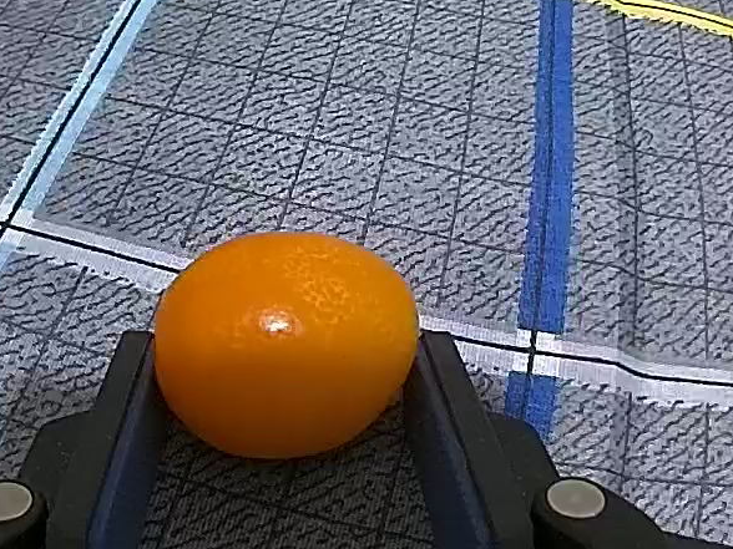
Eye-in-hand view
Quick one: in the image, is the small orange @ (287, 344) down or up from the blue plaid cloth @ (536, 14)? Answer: down
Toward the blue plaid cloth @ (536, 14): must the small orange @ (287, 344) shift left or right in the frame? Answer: right
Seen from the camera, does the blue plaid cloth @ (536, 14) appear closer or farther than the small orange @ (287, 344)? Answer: farther
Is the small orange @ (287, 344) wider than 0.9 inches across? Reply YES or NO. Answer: YES
